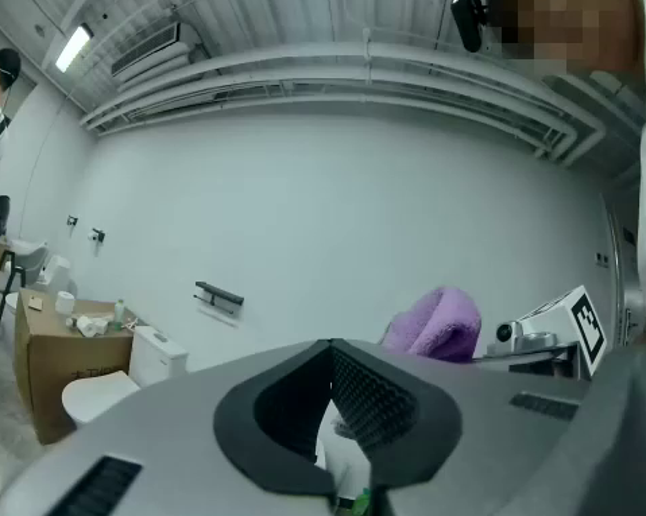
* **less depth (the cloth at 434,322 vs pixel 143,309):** the cloth at 434,322
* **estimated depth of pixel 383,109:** 1.25 meters
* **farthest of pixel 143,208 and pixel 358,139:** pixel 143,208
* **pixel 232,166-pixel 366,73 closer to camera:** pixel 366,73
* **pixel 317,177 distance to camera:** 1.20 meters
